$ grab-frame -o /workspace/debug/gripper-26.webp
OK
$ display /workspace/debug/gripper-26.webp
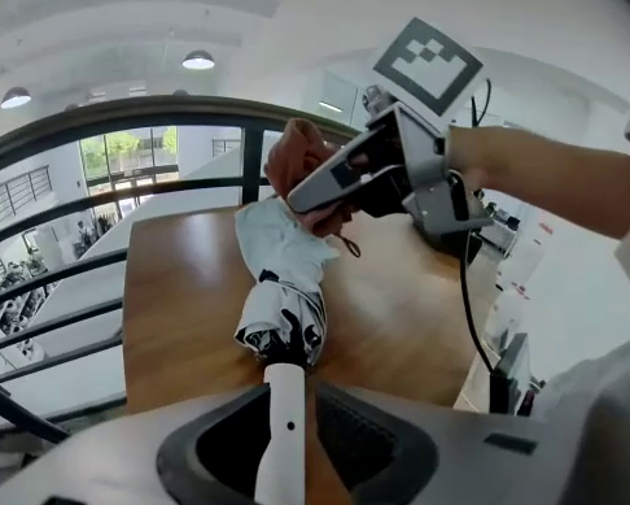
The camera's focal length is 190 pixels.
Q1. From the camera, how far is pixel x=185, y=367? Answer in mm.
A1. about 134 mm

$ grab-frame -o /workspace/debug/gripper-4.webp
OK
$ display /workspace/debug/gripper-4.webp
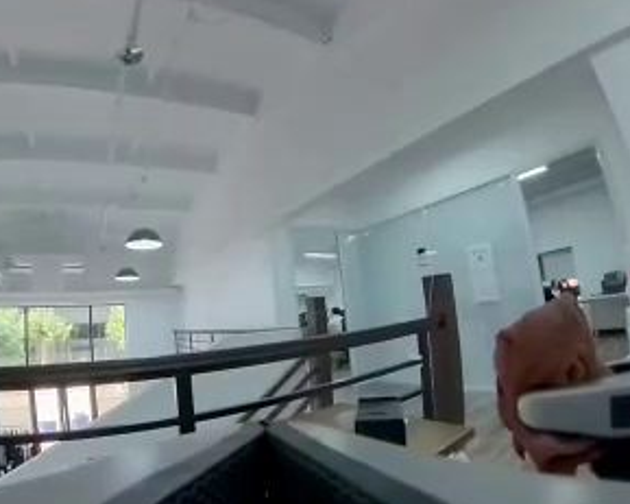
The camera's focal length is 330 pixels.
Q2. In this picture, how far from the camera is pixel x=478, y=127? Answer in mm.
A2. about 2236 mm

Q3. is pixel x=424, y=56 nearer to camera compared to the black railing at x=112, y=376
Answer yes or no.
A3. no

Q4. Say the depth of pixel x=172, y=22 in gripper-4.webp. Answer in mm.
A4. about 2464 mm

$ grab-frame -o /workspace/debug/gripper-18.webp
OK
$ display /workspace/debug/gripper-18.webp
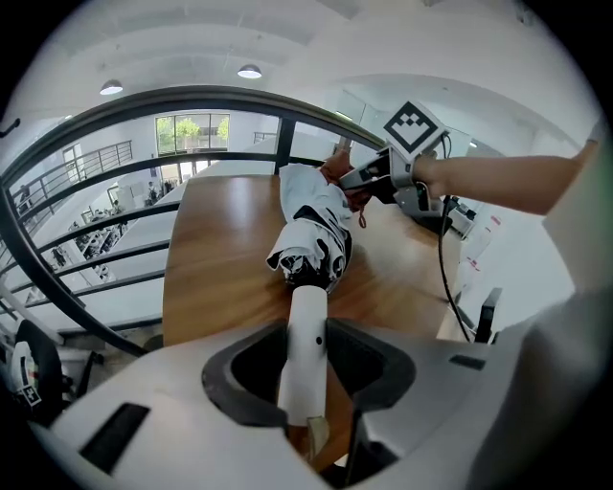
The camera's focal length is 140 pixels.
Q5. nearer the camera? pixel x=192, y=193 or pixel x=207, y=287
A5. pixel x=207, y=287

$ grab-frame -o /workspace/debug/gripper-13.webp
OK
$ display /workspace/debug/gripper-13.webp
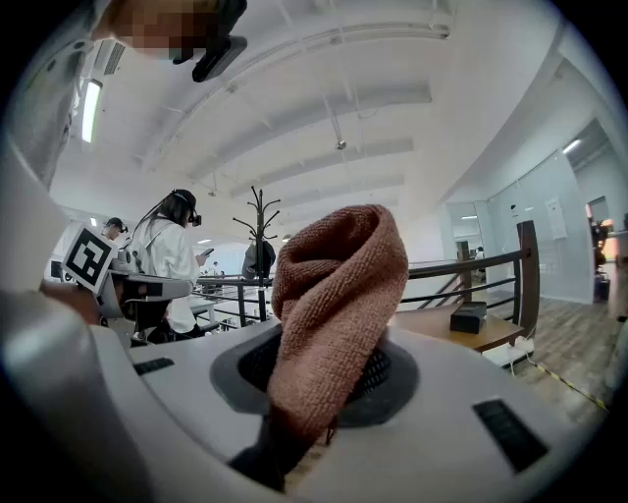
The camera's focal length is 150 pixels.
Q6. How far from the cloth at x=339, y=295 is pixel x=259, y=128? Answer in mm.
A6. about 3497 mm

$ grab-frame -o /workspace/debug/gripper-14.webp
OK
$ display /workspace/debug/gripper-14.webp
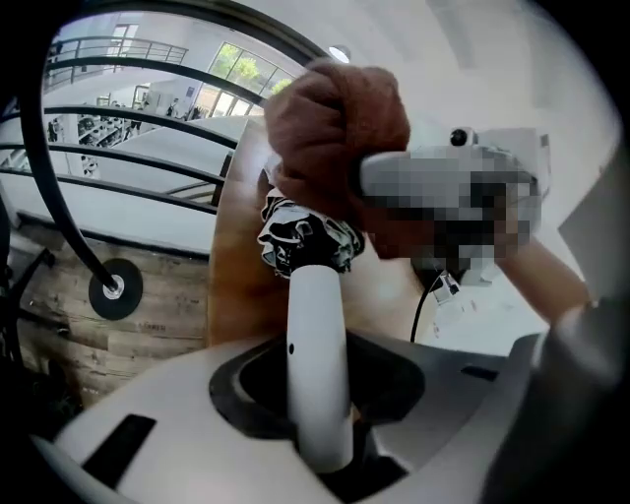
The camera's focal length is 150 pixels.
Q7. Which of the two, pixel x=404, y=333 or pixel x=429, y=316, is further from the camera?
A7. pixel x=429, y=316

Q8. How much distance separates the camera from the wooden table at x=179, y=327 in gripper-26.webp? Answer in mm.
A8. about 168 mm

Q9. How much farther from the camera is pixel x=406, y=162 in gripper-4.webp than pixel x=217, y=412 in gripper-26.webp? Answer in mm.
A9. 2690 mm

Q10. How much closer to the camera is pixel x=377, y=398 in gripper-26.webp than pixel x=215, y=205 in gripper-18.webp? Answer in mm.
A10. 185 mm

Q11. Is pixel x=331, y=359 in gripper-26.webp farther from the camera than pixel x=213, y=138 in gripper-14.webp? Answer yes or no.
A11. no

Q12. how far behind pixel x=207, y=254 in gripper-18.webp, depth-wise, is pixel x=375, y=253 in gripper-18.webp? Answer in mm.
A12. about 88 mm

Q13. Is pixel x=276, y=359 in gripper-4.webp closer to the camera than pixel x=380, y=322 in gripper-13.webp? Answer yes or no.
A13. no

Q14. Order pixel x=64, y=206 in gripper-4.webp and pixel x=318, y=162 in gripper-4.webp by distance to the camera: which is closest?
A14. pixel x=318, y=162 in gripper-4.webp

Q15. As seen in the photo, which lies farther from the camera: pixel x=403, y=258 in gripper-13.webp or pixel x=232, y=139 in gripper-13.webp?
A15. pixel x=232, y=139 in gripper-13.webp

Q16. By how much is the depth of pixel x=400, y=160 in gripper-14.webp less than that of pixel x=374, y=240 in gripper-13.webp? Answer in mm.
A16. 21 mm

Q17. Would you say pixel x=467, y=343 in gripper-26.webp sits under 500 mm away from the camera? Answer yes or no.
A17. yes

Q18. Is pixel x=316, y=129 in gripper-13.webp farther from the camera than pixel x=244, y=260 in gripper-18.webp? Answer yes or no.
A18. yes

